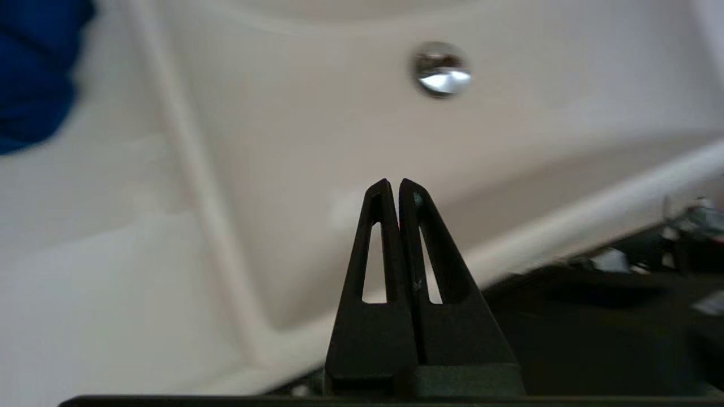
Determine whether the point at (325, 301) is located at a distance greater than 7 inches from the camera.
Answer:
yes
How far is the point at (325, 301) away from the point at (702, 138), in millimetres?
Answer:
Close to 503 millimetres.
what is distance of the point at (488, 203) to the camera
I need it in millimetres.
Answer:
About 417 millimetres.
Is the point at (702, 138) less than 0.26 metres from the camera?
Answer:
no
